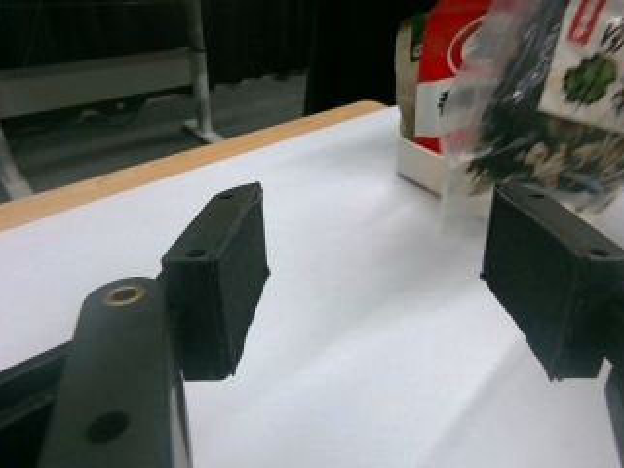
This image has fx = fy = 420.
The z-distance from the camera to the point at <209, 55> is 93 inches.
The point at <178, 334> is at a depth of 3 inches.
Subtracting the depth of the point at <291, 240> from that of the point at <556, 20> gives -7 inches.
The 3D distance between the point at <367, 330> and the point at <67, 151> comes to 74 inches.
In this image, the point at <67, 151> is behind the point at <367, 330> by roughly 60 inches.
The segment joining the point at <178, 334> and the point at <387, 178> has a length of 17 inches.
